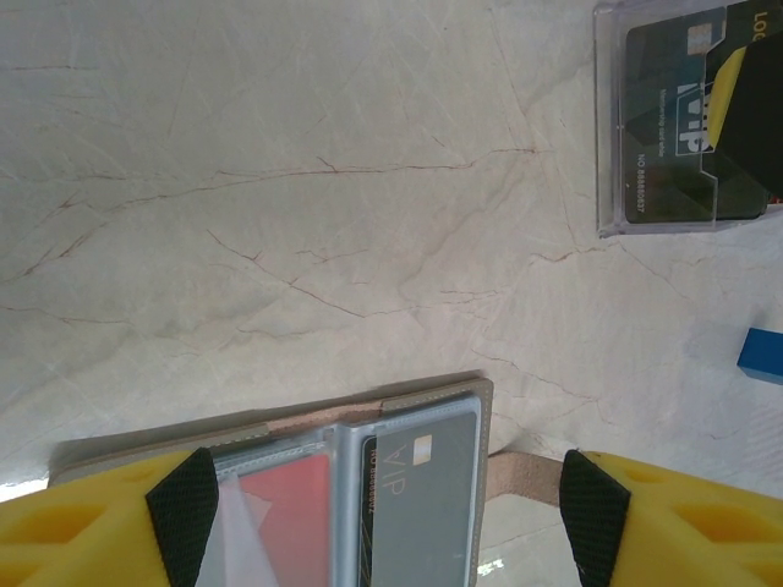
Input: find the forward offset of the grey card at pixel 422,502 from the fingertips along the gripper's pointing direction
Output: ~65 mm
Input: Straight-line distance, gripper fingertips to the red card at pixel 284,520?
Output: ~80 mm
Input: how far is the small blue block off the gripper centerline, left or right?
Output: 281 mm right
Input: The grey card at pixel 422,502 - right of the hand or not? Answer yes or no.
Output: Yes
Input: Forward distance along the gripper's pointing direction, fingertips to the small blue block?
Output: ~231 mm
